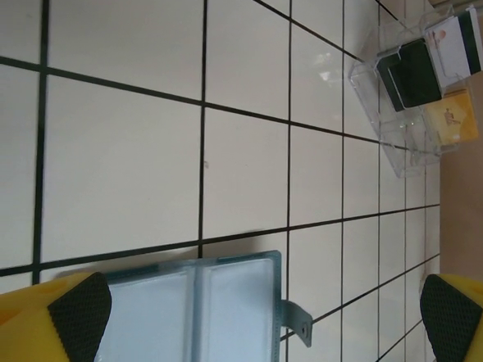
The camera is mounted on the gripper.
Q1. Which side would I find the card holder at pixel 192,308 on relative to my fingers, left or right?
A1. left

